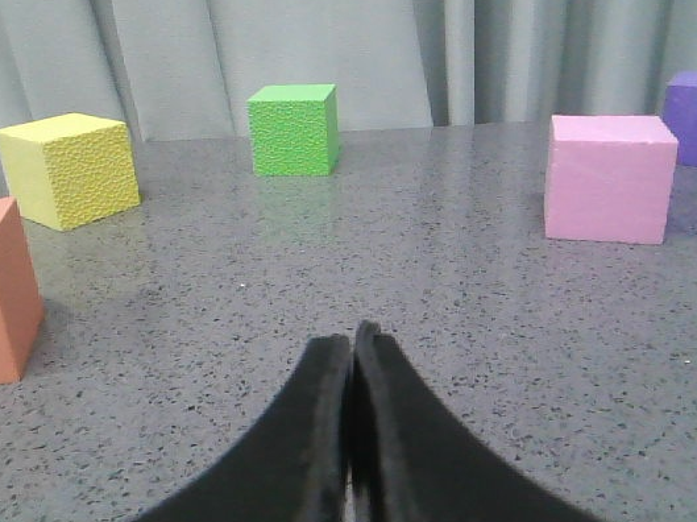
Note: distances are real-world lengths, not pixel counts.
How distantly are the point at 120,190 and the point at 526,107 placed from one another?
15.87 inches

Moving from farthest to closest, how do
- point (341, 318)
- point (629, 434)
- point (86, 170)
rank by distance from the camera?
1. point (86, 170)
2. point (341, 318)
3. point (629, 434)

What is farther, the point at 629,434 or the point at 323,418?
the point at 629,434

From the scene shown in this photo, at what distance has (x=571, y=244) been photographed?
372 millimetres

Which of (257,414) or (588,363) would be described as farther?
(588,363)

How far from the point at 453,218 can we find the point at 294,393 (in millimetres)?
333

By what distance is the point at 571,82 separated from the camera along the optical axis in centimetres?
67.1

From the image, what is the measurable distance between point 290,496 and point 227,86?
23.34 inches

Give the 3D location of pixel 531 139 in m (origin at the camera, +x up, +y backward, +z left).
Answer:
(0.110, -0.578, -0.165)

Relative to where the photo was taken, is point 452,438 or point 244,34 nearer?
point 452,438

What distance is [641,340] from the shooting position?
0.927ft

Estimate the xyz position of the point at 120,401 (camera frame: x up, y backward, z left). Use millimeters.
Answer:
(-55, -261, 90)

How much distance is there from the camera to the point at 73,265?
0.376 m

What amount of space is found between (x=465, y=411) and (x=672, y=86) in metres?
0.353

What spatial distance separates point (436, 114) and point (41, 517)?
1.730ft

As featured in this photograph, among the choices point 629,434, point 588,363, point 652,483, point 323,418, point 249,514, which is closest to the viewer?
point 249,514

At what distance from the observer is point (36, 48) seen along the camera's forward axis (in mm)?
577

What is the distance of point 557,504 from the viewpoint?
6.7cm

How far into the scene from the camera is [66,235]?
420 millimetres

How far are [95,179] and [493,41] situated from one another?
40.8cm

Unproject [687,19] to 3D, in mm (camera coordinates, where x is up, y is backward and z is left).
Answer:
(240, -634, -336)

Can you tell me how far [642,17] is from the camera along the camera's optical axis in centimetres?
61.3

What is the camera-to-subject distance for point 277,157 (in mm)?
503
